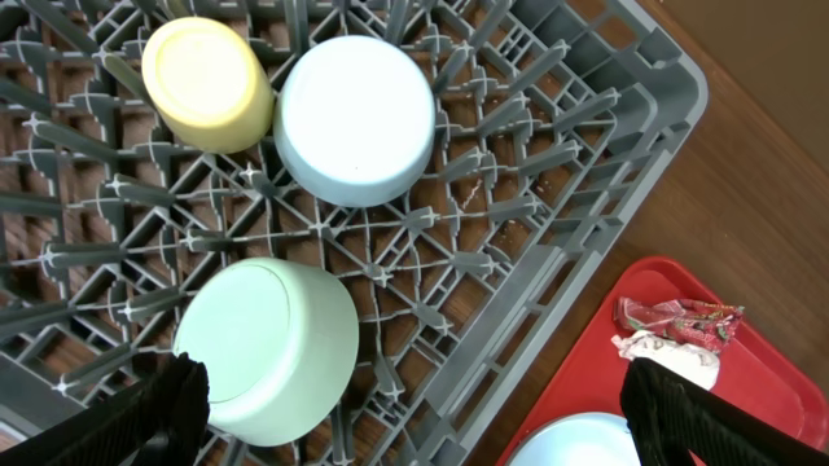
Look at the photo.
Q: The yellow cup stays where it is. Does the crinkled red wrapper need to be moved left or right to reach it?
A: left
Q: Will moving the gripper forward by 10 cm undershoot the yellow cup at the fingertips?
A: Yes.
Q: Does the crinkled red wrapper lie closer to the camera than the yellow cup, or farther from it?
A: farther
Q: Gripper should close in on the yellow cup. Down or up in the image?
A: up
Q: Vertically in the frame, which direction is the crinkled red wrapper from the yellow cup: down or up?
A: down
